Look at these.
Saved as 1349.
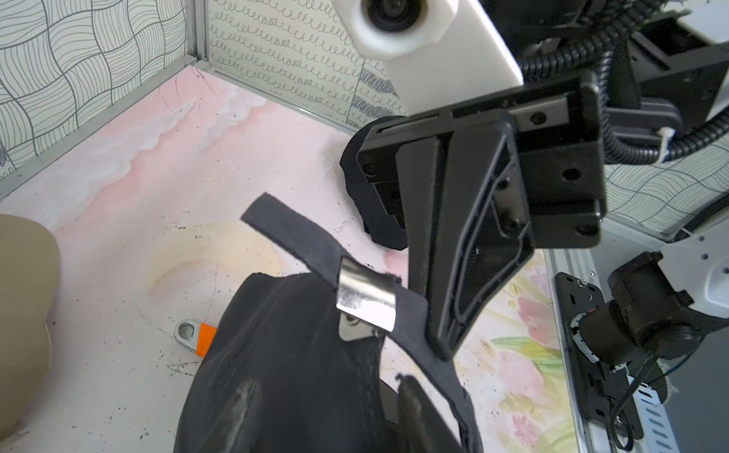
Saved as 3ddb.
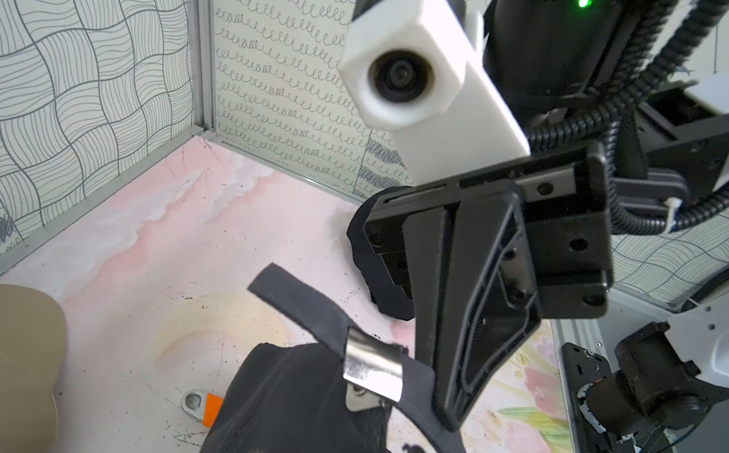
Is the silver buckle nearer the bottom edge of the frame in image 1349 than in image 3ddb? no
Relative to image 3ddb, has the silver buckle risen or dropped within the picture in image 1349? risen
